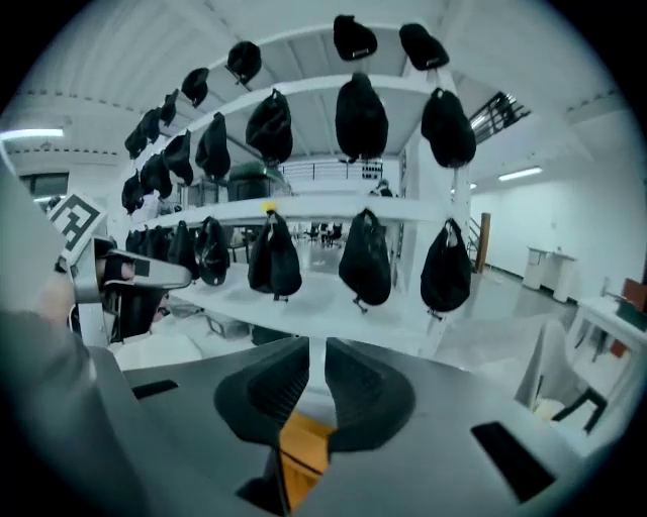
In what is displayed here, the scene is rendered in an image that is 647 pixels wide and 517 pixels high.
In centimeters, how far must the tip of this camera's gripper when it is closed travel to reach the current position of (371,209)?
35.6

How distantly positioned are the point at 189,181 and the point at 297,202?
516 mm

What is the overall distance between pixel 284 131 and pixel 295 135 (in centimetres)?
44.7

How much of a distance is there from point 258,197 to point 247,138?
0.319m

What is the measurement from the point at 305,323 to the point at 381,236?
374mm

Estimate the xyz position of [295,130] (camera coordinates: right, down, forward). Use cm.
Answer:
(-11.2, -64.7, 59.9)

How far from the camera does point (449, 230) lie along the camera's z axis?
32.9 cm

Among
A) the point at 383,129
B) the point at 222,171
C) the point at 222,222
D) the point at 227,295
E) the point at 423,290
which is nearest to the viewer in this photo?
the point at 383,129

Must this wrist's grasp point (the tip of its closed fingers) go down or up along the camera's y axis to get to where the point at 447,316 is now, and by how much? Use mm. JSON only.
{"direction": "down", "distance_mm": 114}

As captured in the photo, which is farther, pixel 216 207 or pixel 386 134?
pixel 216 207

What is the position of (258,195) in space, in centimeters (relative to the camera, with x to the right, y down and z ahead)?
(-28.2, -31.9, 65.1)

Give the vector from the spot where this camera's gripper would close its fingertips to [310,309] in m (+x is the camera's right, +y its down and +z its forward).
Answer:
(-0.025, 0.131, 0.491)

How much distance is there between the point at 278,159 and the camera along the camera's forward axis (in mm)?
379

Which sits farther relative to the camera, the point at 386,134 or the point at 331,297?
the point at 331,297

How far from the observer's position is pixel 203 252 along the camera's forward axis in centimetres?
45.3

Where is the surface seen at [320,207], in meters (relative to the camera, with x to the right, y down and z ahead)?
(0.006, -0.153, 0.401)

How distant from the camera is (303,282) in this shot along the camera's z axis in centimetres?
87.5

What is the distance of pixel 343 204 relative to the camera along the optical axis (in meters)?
0.387

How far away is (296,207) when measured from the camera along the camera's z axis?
0.415 m

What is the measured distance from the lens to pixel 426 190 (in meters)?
0.664

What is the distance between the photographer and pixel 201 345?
822mm

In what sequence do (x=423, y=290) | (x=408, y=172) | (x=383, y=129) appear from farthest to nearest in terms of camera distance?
(x=408, y=172) > (x=423, y=290) > (x=383, y=129)

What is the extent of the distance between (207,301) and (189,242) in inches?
10.73

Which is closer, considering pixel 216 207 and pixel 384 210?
pixel 384 210

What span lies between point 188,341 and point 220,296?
0.336 m

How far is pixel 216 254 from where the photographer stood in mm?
466

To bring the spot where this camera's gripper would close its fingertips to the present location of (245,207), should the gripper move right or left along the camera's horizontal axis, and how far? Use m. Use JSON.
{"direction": "left", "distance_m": 0.231}
